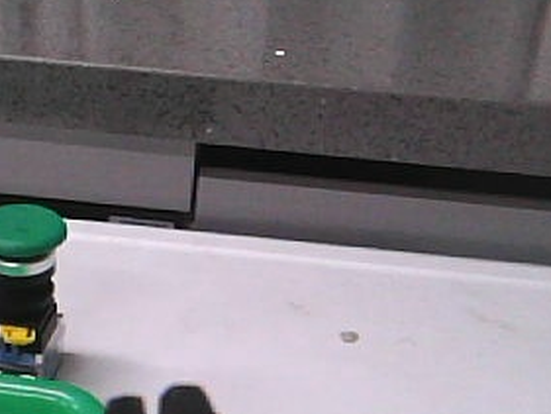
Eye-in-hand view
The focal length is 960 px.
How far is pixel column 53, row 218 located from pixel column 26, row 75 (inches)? 5.6 inches.
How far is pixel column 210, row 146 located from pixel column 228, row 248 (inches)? 2.3 inches.
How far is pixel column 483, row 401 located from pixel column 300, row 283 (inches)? 4.5 inches.
